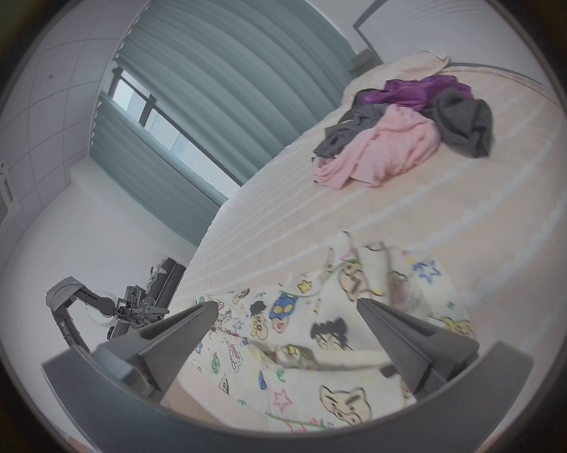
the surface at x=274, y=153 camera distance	151.9 cm
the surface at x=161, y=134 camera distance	136.8 cm
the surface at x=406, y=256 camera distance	13.7 cm
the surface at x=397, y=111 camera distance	20.4 cm
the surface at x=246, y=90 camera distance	112.1 cm
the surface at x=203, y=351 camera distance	26.8 cm
